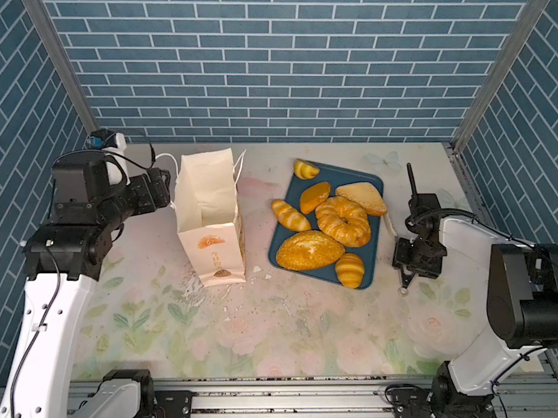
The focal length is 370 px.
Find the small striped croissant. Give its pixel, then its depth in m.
(350, 269), 0.910 m
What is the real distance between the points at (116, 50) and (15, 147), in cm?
36.6
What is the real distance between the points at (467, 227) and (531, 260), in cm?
11.3
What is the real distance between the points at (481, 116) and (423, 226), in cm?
63.1
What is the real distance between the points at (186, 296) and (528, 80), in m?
1.020
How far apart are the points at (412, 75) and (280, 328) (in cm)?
78.6
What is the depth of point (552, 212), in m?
0.872
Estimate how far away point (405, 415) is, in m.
0.742
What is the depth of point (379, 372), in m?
0.805
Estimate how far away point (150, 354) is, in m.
0.829
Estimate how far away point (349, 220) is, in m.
0.986
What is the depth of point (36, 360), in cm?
39.5
